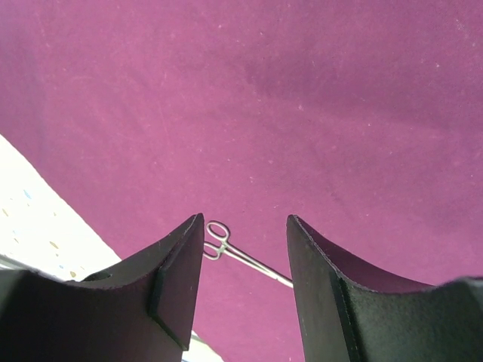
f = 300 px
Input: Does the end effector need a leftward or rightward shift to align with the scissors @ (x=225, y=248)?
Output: left
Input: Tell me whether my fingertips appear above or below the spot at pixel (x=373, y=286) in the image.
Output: Above.
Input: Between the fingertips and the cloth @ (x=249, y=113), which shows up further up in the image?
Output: The cloth @ (x=249, y=113).
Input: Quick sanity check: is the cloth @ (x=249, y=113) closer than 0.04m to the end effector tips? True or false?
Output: False.
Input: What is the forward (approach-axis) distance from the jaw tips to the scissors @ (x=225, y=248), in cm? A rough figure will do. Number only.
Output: 7
